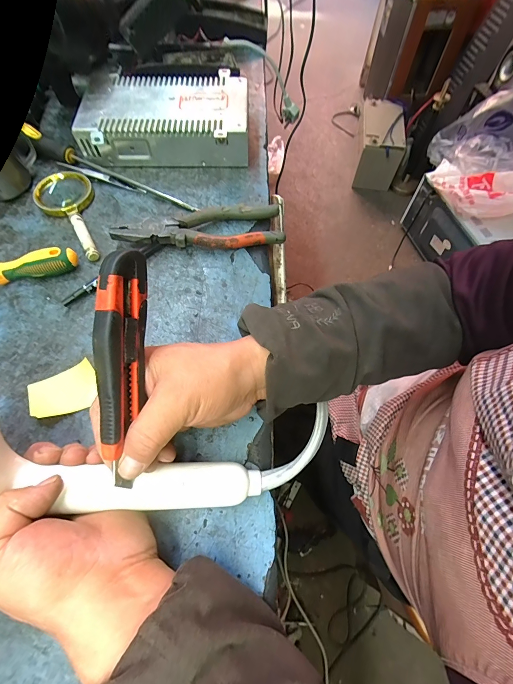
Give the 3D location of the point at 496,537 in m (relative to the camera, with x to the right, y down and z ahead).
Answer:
(0.146, 0.119, 0.199)

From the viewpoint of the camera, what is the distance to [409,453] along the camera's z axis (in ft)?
1.13

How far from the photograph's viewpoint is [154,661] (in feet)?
0.55

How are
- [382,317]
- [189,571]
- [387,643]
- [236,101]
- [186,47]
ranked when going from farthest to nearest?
[387,643]
[186,47]
[236,101]
[382,317]
[189,571]

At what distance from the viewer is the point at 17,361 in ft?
1.07

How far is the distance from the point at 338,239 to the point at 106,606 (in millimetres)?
1463

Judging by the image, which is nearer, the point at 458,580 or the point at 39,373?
the point at 458,580

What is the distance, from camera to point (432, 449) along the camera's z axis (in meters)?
0.31

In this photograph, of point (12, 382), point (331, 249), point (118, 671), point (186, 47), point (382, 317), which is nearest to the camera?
point (118, 671)

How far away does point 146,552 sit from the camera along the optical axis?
0.22 metres

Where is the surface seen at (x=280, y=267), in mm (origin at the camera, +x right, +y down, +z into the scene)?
(31, -95, 415)

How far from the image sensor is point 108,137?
40.5cm

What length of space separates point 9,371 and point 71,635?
24.0 centimetres

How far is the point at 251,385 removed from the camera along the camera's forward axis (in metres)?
0.26

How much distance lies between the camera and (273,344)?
0.821 feet

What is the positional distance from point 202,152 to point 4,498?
0.42 m

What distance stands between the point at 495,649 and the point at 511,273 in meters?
0.25

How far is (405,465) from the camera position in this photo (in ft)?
1.13

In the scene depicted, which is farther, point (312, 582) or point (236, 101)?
point (312, 582)

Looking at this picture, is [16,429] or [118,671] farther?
[16,429]

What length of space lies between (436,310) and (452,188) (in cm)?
108.1

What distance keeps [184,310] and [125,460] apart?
176 mm

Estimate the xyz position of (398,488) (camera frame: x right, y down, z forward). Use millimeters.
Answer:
(150, 155, 345)
